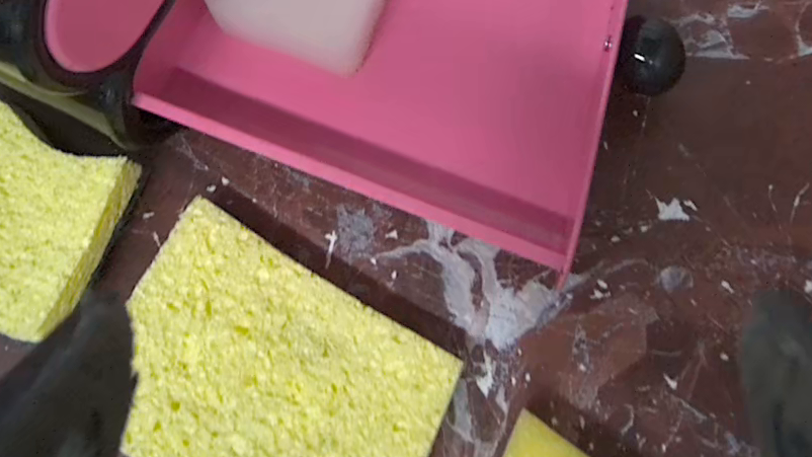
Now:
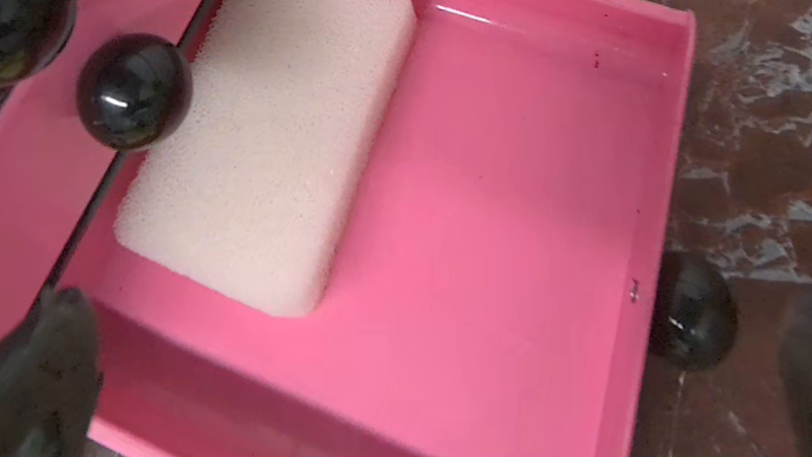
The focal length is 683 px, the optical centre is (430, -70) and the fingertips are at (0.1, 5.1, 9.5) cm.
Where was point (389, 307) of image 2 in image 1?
[415, 67]
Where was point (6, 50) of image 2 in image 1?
out of view
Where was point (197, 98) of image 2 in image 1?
out of view
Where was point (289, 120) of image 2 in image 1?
out of view
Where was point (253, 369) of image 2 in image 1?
[307, 113]
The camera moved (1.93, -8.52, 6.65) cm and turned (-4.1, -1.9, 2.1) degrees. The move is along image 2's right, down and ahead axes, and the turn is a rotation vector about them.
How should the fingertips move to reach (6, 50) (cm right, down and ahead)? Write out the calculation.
Match in image 1: out of view, so can't triangulate
Depth by eye ≈ 13.7 cm
Right of the camera ≈ -8.5 cm
Down from the camera ≈ 2.2 cm
From the fingertips = (right, down, depth) − fingertips = (-8.5, 2.2, 13.7) − (0.1, 5.1, 9.5) = (-8.6, -2.9, 4.2) cm
Between the fingers? no
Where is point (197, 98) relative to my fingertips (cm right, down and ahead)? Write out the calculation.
Match in image 1: out of view, so can't triangulate
Depth by eye ≈ 24.6 cm
Right of the camera ≈ -8.4 cm
Down from the camera ≈ 5.6 cm
From the fingertips = (right, down, depth) − fingertips = (-8.4, 5.6, 24.6) − (0.1, 5.1, 9.5) = (-8.5, 0.5, 15.1) cm
Between the fingers? no
